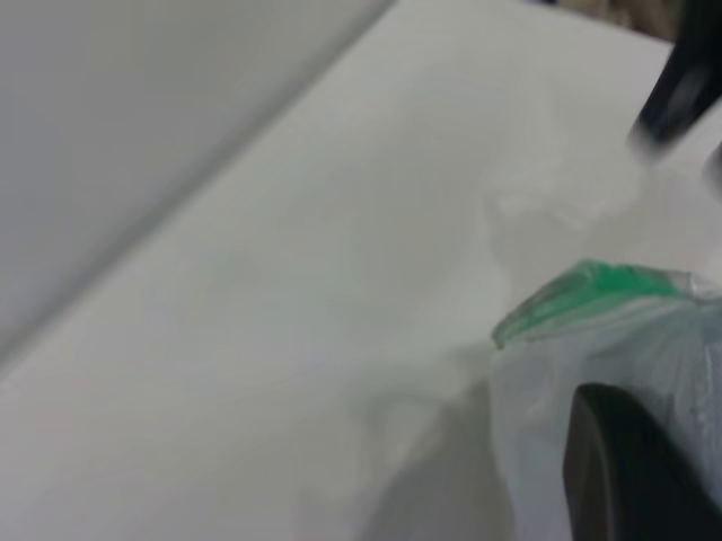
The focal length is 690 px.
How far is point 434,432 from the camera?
1.129ft

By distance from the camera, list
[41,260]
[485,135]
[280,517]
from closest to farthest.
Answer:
1. [280,517]
2. [41,260]
3. [485,135]

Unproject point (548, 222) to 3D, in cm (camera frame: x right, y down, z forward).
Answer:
(12.2, -3.8, 46.8)

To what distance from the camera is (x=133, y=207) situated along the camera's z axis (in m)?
0.445

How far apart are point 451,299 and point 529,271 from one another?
5.9cm

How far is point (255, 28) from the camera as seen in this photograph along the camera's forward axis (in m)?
0.506

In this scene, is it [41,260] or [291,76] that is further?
[291,76]

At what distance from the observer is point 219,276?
0.396 m

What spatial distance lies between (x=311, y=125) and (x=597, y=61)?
0.945ft

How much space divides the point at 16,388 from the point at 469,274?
0.255 m

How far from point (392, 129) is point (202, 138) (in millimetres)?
139

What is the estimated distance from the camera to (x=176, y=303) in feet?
1.245

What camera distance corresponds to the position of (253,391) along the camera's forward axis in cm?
34.7

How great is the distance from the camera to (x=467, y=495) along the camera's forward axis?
0.322 metres

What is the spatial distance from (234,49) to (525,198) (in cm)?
23.1

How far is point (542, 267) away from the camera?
0.436 metres

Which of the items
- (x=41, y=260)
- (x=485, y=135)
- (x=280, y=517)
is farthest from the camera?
(x=485, y=135)

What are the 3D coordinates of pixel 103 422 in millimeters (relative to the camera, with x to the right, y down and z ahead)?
(-125, 68, 328)

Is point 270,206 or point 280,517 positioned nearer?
point 280,517

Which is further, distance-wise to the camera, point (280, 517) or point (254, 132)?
point (254, 132)

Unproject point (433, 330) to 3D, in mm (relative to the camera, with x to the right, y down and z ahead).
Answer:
(37, 29, 389)

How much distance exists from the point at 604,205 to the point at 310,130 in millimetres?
215

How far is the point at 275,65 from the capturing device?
545 millimetres
